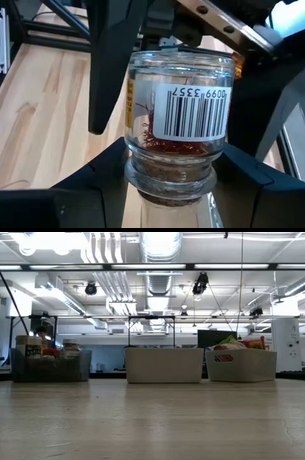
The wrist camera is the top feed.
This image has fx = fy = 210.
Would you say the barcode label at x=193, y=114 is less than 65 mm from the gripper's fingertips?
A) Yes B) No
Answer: A
